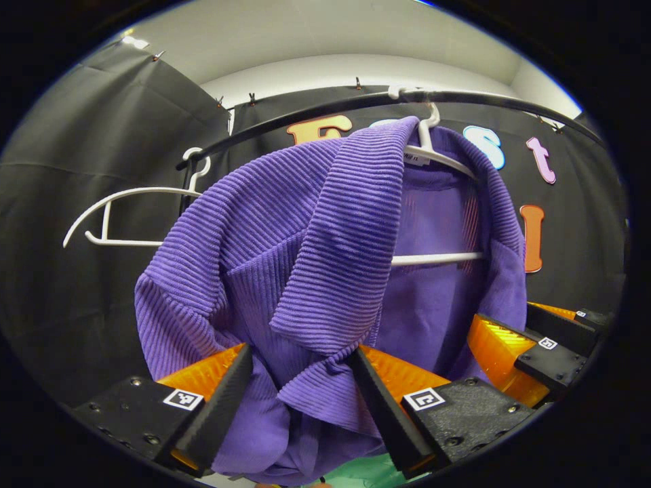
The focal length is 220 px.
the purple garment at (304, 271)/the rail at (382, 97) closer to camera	purple garment
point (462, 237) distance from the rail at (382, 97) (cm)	16.7
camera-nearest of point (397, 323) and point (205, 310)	point (205, 310)
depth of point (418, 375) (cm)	8.3
